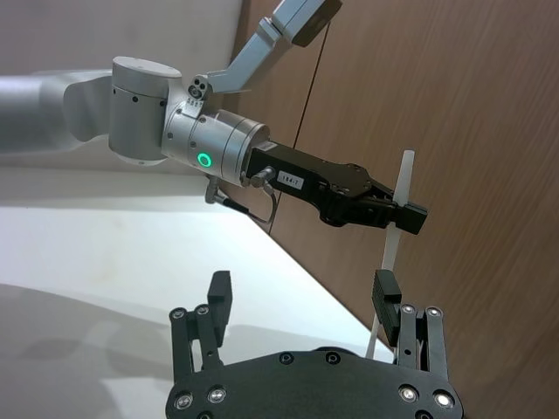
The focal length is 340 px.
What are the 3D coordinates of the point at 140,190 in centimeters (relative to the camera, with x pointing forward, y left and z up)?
(80.8, 33.2, 4.4)

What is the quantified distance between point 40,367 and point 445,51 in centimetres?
61.3

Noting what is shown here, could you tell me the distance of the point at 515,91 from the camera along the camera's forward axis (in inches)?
15.29

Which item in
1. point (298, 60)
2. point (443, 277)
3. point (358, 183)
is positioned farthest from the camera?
point (298, 60)

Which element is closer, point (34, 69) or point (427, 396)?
point (427, 396)

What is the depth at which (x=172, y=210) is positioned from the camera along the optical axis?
755 mm

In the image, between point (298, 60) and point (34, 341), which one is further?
point (298, 60)

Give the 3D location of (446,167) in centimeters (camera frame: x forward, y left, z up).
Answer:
(45.7, -22.2, 5.7)

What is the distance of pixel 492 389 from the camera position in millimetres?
418

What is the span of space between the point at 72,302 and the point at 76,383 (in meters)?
0.13

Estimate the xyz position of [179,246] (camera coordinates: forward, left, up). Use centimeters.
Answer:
(63.4, 18.8, -6.9)

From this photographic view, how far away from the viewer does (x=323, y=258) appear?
0.66 m

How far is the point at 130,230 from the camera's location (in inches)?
25.09

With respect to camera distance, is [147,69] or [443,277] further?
[443,277]

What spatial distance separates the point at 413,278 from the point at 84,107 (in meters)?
0.46

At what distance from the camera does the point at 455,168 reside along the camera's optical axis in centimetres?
44.8

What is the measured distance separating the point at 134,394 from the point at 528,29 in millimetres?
586

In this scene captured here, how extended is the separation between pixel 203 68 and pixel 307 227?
1.676 ft

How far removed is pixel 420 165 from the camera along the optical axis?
0.49 metres

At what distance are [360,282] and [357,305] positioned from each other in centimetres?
4.1

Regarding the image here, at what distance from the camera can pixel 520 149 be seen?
387 millimetres

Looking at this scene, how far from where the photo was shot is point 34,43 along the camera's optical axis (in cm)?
67.8

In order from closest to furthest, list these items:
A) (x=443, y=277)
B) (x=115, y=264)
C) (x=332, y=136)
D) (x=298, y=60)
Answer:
(x=443, y=277), (x=115, y=264), (x=332, y=136), (x=298, y=60)
